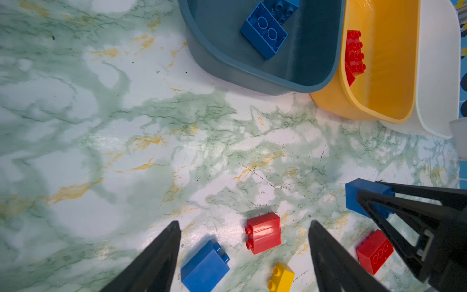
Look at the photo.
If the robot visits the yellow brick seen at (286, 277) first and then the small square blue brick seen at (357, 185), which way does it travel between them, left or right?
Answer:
right
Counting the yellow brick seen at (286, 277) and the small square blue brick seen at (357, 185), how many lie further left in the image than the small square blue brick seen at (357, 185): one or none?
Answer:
one
